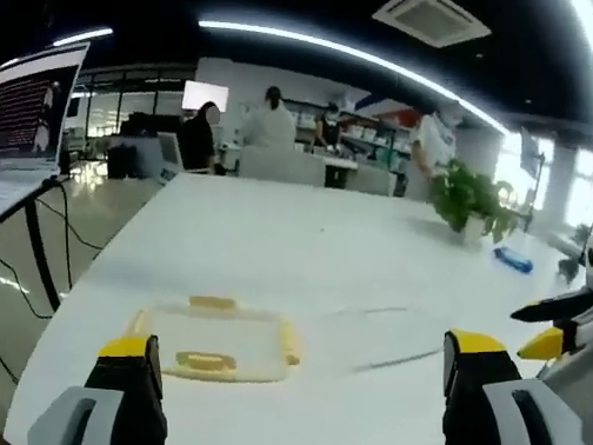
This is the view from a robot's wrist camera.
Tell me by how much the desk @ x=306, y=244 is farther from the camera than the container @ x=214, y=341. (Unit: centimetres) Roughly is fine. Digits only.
32
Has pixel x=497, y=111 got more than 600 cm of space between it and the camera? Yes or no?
no
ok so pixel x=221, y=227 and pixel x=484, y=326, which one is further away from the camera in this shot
pixel x=221, y=227
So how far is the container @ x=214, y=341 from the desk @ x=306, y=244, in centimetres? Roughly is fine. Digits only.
36
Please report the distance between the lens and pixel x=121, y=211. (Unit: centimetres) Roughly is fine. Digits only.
230
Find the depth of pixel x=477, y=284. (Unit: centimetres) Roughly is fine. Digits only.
50
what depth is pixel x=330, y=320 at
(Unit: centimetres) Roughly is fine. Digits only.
34
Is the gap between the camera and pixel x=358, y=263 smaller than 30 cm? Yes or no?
no
